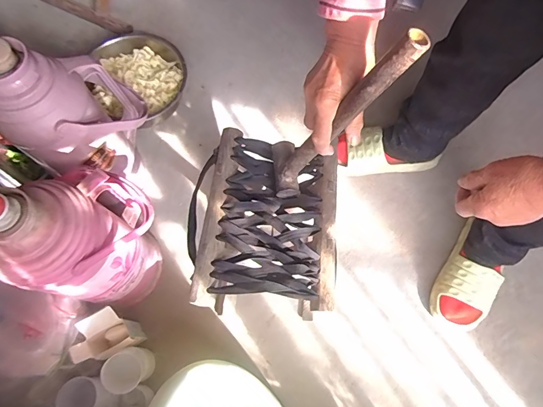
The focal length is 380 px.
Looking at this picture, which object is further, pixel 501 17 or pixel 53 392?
pixel 53 392

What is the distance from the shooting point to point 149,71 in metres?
0.90

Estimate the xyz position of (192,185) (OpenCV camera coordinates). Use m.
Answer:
(-0.179, -0.042, 0.875)

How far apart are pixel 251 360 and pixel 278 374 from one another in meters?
0.06

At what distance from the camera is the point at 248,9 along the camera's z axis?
1.05m

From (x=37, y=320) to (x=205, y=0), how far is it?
0.88 m

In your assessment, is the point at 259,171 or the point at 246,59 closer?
the point at 259,171

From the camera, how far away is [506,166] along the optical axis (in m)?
0.38

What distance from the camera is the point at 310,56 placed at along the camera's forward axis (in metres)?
0.98

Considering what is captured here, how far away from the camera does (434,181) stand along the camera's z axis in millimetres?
853

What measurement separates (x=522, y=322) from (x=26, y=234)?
90.6cm

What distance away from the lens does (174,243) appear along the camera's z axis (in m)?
0.82

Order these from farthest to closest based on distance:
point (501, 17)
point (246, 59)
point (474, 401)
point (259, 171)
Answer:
1. point (246, 59)
2. point (474, 401)
3. point (259, 171)
4. point (501, 17)

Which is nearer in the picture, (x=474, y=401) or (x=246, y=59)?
(x=474, y=401)

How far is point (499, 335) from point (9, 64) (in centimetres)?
97.8

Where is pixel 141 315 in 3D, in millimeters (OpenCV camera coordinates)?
(-256, 221, 762)

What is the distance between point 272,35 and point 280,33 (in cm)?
2.2

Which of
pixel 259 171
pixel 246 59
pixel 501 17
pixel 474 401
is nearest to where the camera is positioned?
pixel 501 17

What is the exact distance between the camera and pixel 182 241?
826mm

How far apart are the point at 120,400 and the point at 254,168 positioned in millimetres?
479

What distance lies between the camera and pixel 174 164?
908 mm

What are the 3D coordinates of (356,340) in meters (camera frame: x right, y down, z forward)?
(0.171, 0.275, 0.748)

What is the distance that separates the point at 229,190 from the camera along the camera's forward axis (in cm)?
57.0
